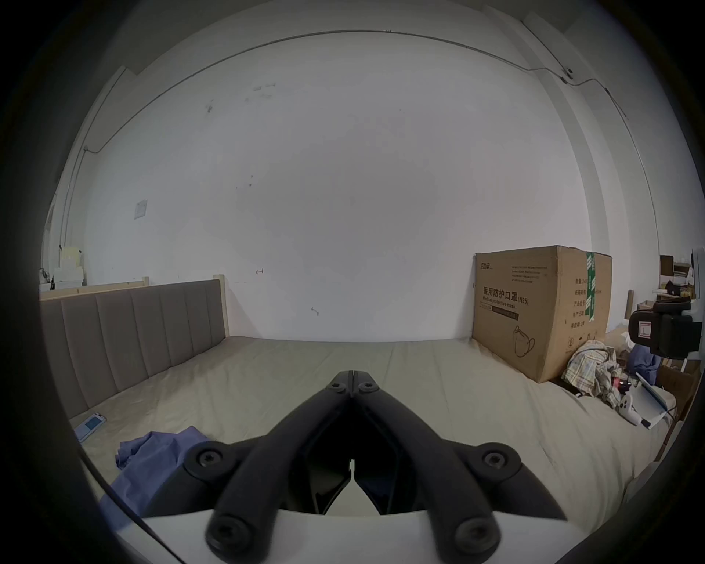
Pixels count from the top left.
<question>does the point at 498,242 exceed 0.44 m in distance from the camera
A) No
B) Yes</question>
<answer>B</answer>
<question>From the camera, how far is the point at 372,122?
A) 1.04 m
B) 1.46 m</question>
<answer>A</answer>
<question>Tell me the distance from the viewpoint to the point at 295,263.
A) 1.12 m
B) 0.55 m</question>
<answer>A</answer>
<question>Depth to the point at 328,193, please.
A) 1.08 m
B) 1.96 m</question>
<answer>A</answer>
<question>What's the distance between the point at 498,242 and the point at 513,245?
A) 0.07 m
B) 0.03 m
C) 0.13 m</question>
<answer>C</answer>
<question>What depth would a depth sensor at the camera report for the point at 513,245?
A) 0.10 m
B) 0.22 m
C) 1.05 m
D) 0.49 m</question>
<answer>C</answer>
<question>i need the depth for the point at 231,120
A) 1.06 m
B) 0.55 m
C) 2.03 m</question>
<answer>A</answer>
